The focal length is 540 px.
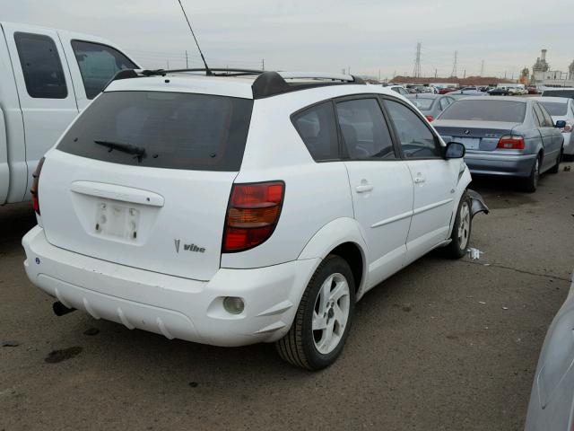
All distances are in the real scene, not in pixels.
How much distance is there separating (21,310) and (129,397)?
1.50m

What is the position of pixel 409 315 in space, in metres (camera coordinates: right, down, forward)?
(0.90, 0.74, 4.00)

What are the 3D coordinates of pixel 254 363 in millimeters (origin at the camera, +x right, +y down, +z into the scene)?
(-198, 893, 3273)

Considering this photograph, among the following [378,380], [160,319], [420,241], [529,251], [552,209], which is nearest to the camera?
[160,319]

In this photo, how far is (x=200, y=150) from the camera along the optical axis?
106 inches

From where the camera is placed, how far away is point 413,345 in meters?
3.53

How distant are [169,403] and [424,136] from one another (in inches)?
113

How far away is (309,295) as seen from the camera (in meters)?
2.90

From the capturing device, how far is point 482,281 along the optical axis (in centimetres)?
474

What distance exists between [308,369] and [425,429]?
2.42ft

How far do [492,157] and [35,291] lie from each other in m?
6.66

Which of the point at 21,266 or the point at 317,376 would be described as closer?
the point at 317,376

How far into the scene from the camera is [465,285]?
15.3ft

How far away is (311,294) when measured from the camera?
9.53 ft

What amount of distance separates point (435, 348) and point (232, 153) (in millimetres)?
1891

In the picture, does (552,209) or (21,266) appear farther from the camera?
(552,209)

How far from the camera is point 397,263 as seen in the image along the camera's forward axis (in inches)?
154

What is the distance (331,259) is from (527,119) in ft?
22.7

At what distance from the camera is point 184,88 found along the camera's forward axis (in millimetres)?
2953

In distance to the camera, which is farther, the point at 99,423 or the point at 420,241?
the point at 420,241

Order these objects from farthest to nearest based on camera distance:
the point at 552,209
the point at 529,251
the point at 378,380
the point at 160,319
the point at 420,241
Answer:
the point at 552,209 > the point at 529,251 > the point at 420,241 > the point at 378,380 > the point at 160,319

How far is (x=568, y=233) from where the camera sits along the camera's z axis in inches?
256

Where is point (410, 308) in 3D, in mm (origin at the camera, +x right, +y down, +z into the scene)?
(941, 708, 4129)
